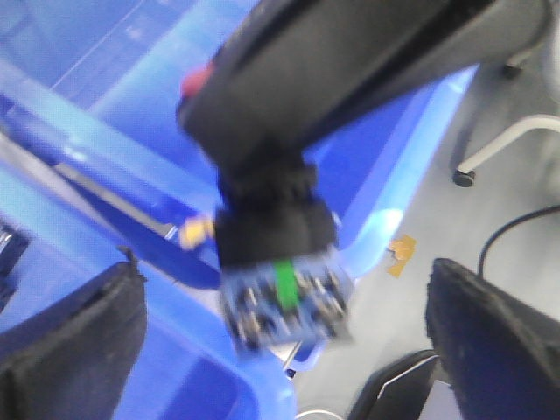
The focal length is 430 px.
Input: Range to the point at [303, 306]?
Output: ~15.8cm.
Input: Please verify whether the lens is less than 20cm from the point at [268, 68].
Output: Yes.
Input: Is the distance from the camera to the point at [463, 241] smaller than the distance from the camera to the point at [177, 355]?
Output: No.
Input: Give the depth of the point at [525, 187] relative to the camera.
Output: ~136.2cm.
